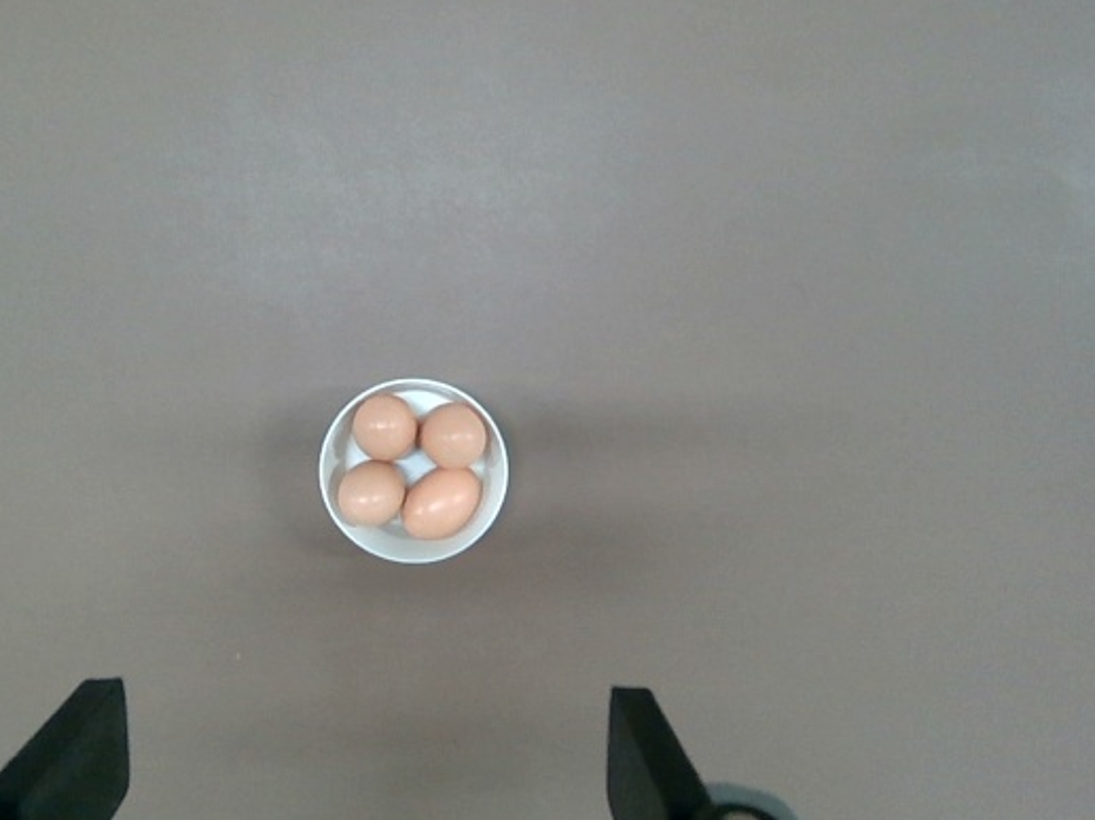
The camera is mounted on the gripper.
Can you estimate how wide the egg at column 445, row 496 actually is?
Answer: 4.6 cm.
